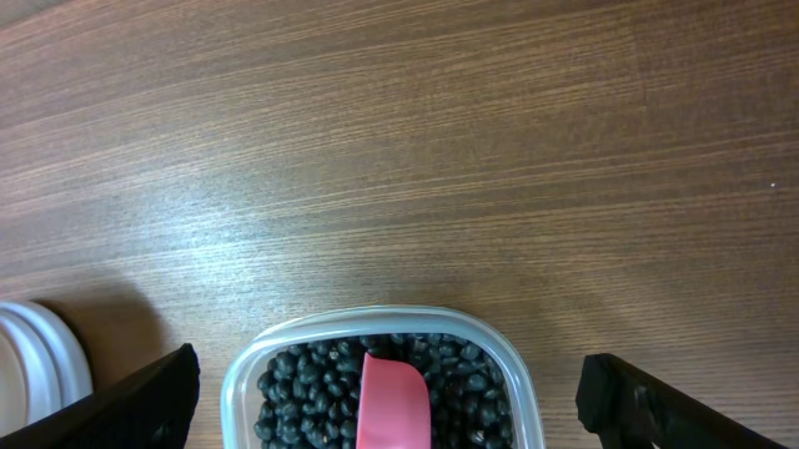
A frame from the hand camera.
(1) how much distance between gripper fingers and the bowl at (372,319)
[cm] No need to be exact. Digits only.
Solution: 11
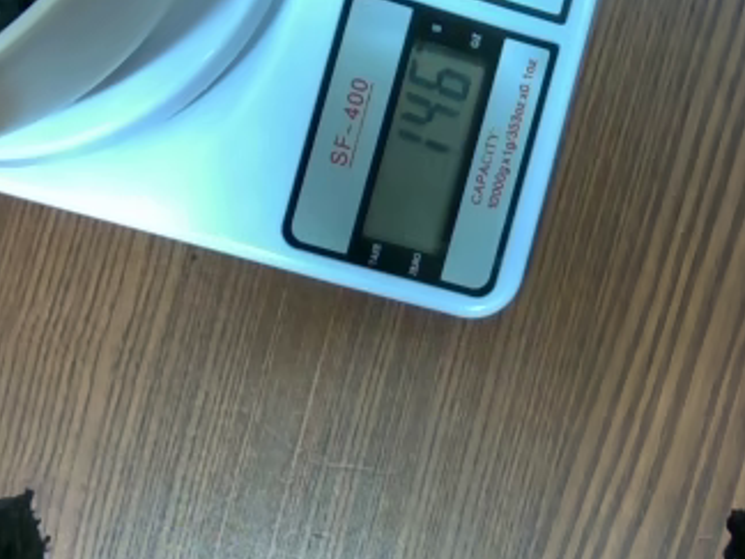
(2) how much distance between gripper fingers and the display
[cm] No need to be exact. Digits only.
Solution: 12
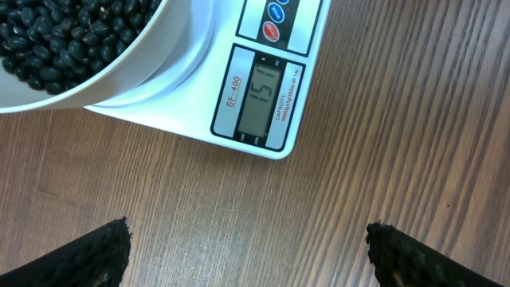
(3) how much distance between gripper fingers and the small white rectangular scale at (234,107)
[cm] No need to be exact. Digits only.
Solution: 11
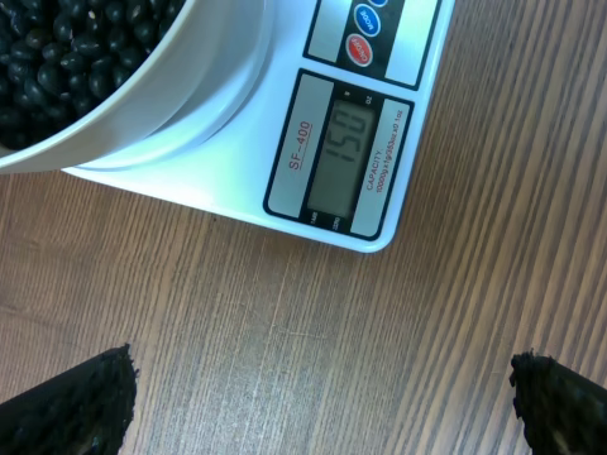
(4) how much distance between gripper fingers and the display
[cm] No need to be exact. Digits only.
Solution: 12
